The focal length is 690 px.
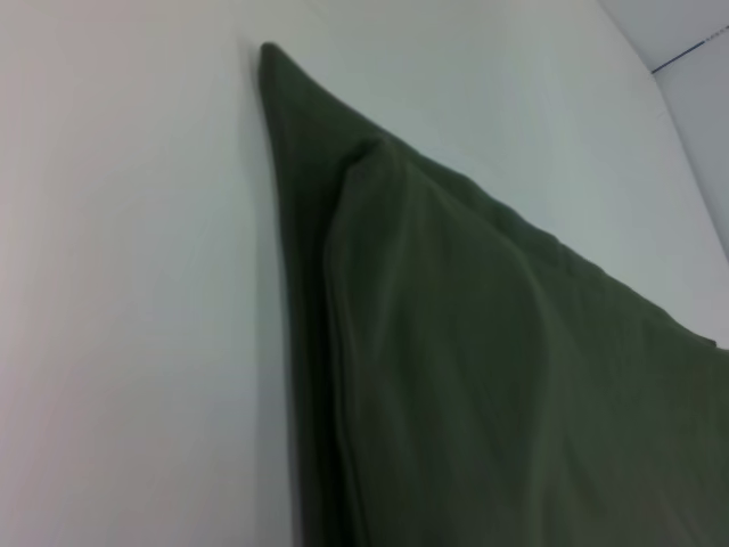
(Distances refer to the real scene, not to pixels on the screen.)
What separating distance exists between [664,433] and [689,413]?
0.065m

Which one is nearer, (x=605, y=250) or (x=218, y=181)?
(x=218, y=181)

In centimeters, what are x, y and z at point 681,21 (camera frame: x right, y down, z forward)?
(47.5, -37.5, 102.4)

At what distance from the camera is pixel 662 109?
1023 millimetres

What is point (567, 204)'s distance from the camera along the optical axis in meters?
0.508

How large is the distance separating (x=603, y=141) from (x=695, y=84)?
48.5cm

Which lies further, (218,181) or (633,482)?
(633,482)

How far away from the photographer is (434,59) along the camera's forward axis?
425mm

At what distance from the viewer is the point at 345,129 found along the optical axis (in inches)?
11.52

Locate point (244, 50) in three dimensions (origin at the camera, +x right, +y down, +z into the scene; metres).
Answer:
(-0.044, -0.089, 0.273)

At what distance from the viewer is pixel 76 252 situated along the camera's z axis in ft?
0.584

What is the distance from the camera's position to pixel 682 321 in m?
0.612

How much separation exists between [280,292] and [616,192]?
484 millimetres

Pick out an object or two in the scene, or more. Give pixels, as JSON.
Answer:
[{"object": "shirt", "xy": [456, 377]}]

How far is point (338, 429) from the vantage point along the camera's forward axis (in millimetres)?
216

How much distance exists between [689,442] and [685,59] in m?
0.798

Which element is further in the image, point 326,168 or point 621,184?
point 621,184

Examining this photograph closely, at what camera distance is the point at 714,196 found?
3.182ft
